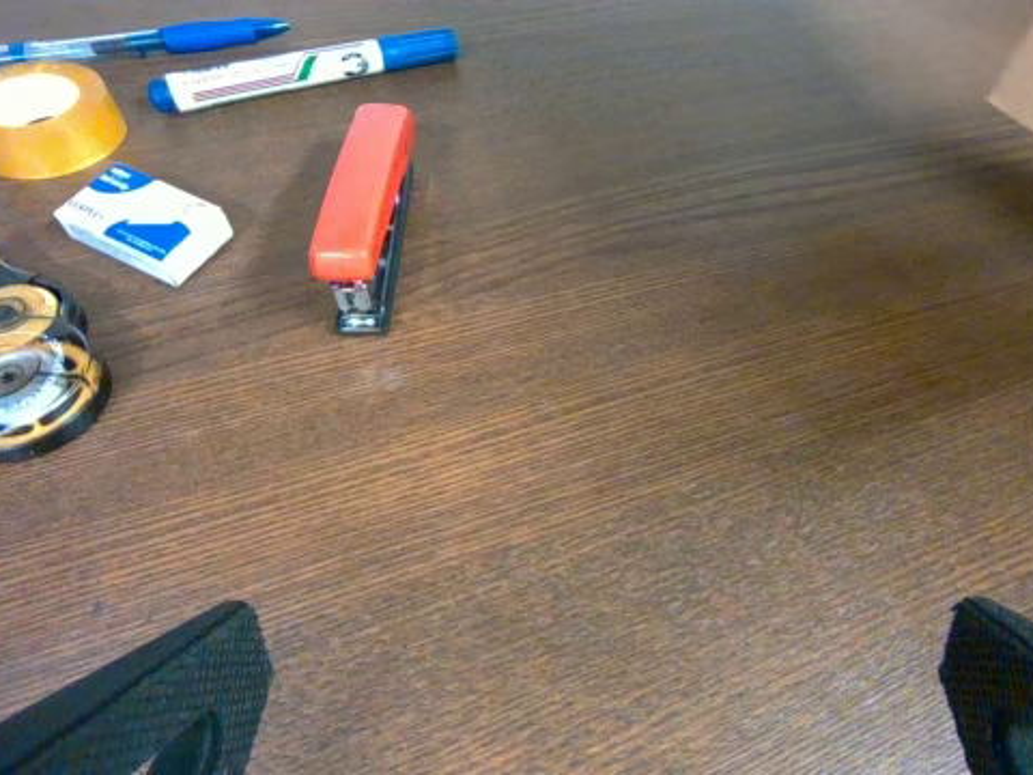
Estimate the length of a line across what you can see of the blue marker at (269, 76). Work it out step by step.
True size ≈ 13.7 cm
Edge pixels: (152, 97), (457, 43)
Size in the image = √((457 − 152)² + (97 − 43)²) = 310 px
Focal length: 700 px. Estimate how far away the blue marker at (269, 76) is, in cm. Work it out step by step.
Distance = focal length × true size / size in the image = 700 × 13.7 / 310 = 30.9 cm
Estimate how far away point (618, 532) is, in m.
0.216
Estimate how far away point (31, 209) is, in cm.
26.8
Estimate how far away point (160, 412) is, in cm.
22.4
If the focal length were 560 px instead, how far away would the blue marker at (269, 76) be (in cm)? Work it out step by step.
Distance = focal length × true size / size in the image = 560 × 13.7 / 310 = 24.7 cm
